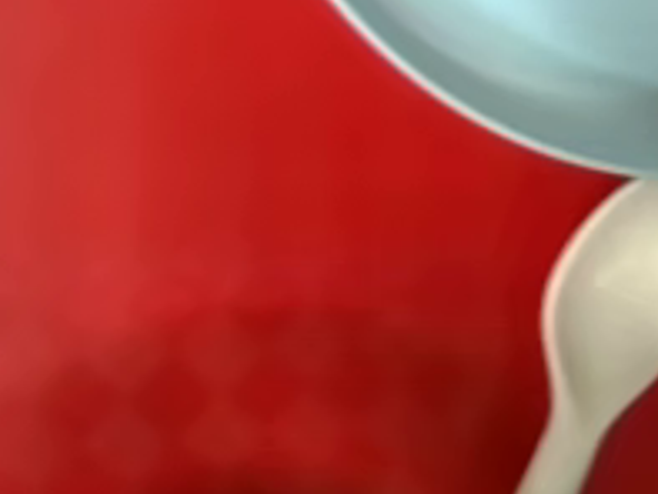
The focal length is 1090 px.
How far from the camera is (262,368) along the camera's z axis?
21.6cm

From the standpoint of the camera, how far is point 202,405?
0.711 ft

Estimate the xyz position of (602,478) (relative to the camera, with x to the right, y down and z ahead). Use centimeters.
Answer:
(6.0, 5.1, 23.3)

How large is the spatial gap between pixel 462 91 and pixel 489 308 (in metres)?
0.051

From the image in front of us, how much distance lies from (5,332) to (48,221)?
2.2cm

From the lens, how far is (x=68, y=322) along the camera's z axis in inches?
8.24

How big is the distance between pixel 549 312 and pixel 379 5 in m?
0.069

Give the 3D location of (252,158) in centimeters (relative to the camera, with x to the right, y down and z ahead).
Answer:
(-1.4, -1.7, 20.6)

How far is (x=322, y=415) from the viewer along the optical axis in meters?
0.220

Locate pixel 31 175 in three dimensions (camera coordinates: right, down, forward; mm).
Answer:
(-52, -13, 202)

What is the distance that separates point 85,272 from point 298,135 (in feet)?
0.152

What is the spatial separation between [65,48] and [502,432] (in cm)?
11.4

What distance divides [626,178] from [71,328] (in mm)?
112

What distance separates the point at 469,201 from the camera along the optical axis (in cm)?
21.4

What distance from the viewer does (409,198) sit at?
212 millimetres

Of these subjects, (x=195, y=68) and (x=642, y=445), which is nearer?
(x=195, y=68)

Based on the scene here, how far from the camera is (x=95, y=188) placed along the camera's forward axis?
20.4 centimetres

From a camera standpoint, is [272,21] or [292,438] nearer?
[272,21]

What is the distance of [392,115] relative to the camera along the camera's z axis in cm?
20.7

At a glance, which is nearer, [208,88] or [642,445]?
[208,88]

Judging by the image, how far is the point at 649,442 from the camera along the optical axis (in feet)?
0.762
